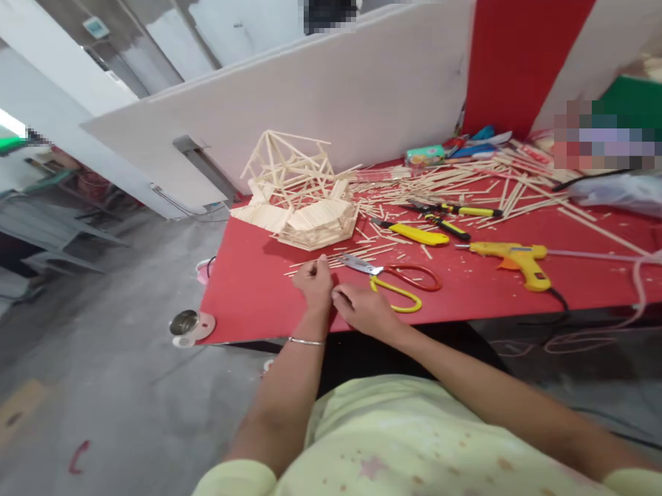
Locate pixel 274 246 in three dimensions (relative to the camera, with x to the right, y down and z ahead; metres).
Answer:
(-0.150, -0.007, 0.601)

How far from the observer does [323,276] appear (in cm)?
40.5

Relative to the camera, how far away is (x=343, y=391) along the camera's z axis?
39.8cm

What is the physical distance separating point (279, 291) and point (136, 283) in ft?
5.887

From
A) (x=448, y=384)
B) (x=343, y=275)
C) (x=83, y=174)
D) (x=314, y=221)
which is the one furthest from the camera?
(x=83, y=174)

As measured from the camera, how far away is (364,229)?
56.3 centimetres

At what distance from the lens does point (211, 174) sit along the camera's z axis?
2.218 ft

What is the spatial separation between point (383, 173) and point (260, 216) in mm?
404

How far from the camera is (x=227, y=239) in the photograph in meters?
0.625

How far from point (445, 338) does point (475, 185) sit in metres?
0.492

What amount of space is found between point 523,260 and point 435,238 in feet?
0.457

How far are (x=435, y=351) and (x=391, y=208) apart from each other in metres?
0.412

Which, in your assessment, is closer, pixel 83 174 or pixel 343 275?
pixel 343 275

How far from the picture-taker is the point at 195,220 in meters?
2.276

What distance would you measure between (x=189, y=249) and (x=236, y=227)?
1.478 meters

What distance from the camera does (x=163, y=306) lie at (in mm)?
1394

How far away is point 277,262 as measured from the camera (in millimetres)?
570

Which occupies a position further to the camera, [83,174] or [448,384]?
[83,174]

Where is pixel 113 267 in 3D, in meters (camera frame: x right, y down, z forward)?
(-1.916, 0.221, 1.887)

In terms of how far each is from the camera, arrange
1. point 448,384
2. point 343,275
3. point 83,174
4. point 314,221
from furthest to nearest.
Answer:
point 83,174 → point 343,275 → point 314,221 → point 448,384

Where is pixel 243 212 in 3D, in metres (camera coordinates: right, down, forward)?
(-0.182, -0.098, 0.466)

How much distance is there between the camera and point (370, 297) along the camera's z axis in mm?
364
